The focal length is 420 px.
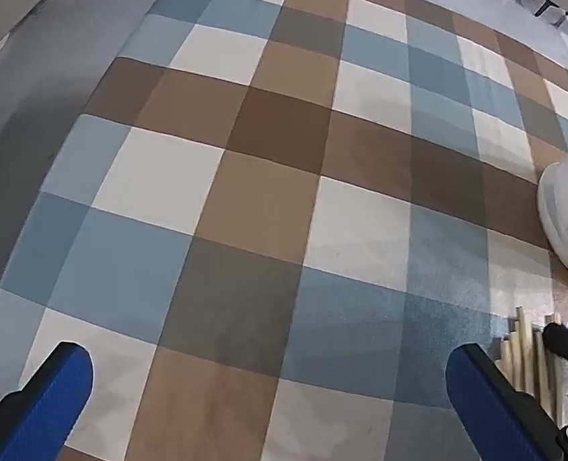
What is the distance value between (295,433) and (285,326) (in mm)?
56

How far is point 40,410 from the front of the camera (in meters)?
0.074

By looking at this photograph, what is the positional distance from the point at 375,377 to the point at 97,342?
0.477 ft

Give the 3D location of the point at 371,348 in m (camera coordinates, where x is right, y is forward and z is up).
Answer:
(0.048, 0.216, -0.064)

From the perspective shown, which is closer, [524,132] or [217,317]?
[217,317]

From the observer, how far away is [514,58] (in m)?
0.412

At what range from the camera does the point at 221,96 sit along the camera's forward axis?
0.281 m

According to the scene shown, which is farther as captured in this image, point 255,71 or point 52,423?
point 255,71

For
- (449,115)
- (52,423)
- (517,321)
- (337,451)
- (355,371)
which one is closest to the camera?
(52,423)

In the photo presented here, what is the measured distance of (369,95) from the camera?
0.312m

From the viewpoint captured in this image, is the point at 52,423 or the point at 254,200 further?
the point at 254,200

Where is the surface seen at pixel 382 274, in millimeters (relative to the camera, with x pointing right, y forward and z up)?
(58, 239, -26)

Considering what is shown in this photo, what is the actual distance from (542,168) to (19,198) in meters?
0.709

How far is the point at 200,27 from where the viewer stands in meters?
0.316

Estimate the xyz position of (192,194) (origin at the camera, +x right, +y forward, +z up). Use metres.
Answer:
(-0.054, 0.239, 0.021)

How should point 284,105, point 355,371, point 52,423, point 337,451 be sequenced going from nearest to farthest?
point 52,423 → point 337,451 → point 355,371 → point 284,105

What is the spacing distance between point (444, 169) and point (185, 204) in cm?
18.7

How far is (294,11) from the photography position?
13.90 inches

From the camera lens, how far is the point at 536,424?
68mm

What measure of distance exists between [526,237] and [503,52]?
0.265 m

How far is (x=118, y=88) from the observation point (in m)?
0.267

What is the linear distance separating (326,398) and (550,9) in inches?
84.62

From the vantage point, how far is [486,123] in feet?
1.088
